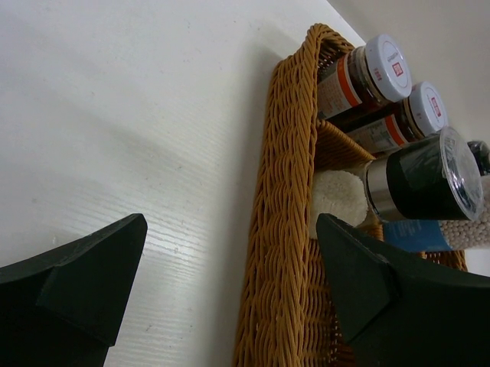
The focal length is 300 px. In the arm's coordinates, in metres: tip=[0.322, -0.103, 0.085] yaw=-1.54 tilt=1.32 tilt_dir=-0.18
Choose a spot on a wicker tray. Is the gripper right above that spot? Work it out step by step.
Wicker tray: pixel (288, 326)
Spot straight below the gripper: (165, 242)
Gap right in the picture ≈ 0.054 m
Gap up in the picture ≈ -0.052 m
Picture right, in the arm's axes = (cos(yaw), sin(yaw)) = (cos(-1.54), sin(-1.54)) = (0.031, -1.000)
Picture up, in the arm's axes = (-sin(yaw), cos(yaw)) = (1.000, 0.031)
Move = gap right × picture right + gap up × picture up = 0.054 × (0.031, -1.000) + (-0.052) × (1.000, 0.031) = (-0.050, -0.056) m
Target = tip + move = (0.322, -0.103) + (-0.050, -0.056) = (0.272, -0.159) m
Distance to move = √((-0.050)² + (-0.056)²) = 0.075 m
Lined up (within 0.02 m)? 0.075 ≥ 0.02, so no
